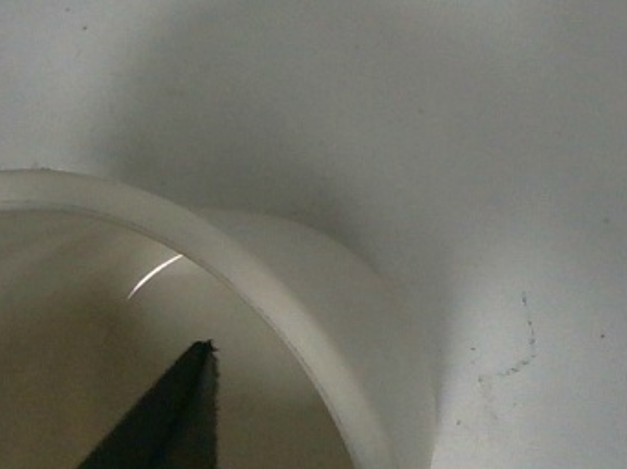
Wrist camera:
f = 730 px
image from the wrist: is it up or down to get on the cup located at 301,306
up

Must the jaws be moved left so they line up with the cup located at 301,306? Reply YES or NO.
YES

